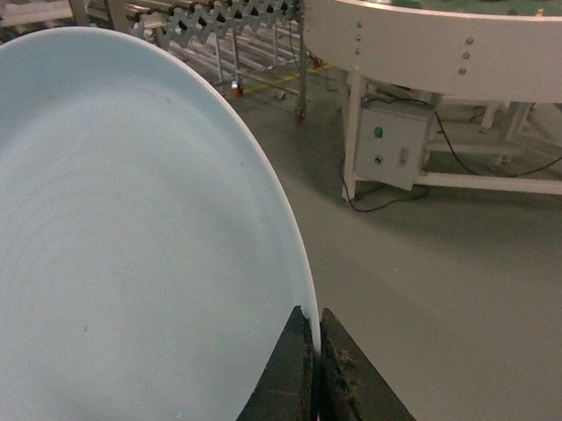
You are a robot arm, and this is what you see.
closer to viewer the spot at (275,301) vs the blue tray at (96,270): spot at (275,301)
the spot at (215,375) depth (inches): 4.5
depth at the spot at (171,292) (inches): 4.8
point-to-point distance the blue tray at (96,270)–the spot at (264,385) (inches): 3.3
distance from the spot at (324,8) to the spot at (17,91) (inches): 64.8
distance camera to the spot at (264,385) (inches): 2.8
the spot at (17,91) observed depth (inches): 5.3
